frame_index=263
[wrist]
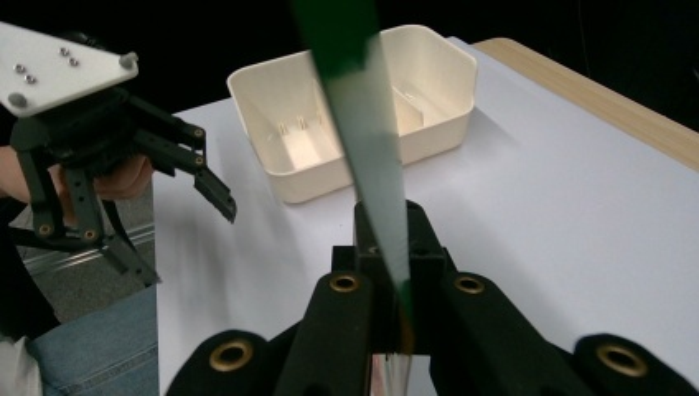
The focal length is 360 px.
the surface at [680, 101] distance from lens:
1.094 m
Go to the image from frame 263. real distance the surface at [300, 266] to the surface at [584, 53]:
1.416 m
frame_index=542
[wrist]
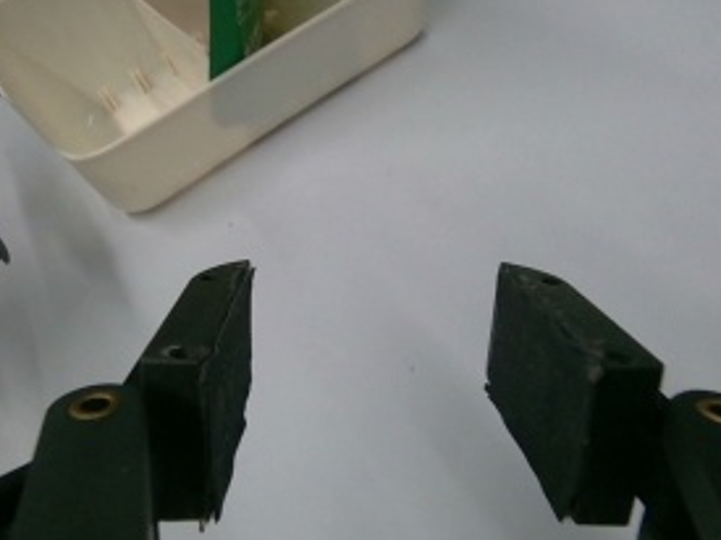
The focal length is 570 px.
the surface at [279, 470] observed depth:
0.198 m
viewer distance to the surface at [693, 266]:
0.208 m
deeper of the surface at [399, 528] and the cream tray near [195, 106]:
the cream tray near [195, 106]
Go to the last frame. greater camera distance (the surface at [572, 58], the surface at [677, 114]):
the surface at [572, 58]
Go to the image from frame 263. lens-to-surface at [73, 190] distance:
0.219 m
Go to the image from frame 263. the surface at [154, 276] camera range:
0.221 m
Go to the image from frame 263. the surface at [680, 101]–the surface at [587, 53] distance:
0.323 m
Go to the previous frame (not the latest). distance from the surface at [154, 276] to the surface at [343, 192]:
0.199 m
